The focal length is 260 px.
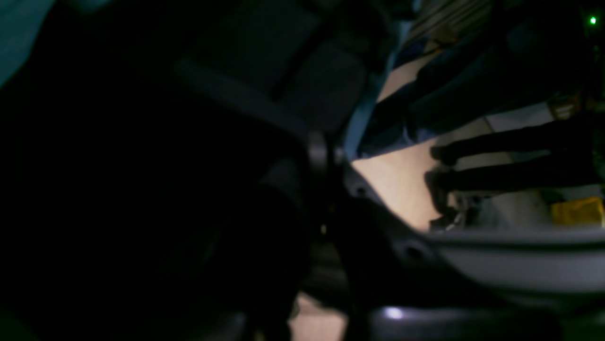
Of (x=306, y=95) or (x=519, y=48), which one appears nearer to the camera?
(x=306, y=95)

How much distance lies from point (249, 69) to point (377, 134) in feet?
3.248

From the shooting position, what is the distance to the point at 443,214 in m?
1.797

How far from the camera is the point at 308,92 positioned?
0.699 feet

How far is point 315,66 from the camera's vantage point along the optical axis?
0.721ft

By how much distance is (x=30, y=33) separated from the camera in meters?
0.124

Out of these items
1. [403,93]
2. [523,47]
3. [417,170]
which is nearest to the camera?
[523,47]

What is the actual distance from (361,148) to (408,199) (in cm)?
61.0

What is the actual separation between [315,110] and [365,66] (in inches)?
3.19

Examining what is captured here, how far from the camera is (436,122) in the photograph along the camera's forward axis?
0.884 meters

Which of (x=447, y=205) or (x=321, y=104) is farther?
(x=447, y=205)

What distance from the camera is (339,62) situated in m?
0.232

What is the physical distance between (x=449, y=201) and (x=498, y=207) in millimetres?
932

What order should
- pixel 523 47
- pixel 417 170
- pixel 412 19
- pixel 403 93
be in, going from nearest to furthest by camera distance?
1. pixel 412 19
2. pixel 523 47
3. pixel 403 93
4. pixel 417 170

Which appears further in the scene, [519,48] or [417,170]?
[417,170]

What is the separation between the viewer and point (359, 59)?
0.248 meters

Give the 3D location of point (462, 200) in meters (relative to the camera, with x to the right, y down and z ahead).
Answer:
(1.199, 0.206, 1.973)

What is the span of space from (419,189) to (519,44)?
1.152 meters

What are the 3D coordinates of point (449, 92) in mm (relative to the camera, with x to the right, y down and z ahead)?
(450, -257, 812)

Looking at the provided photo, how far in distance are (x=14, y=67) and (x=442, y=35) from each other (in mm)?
952

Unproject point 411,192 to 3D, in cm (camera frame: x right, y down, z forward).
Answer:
(66.3, 12.2, 163.7)

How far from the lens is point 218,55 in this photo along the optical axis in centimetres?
18.0

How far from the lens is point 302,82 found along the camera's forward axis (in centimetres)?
21.2
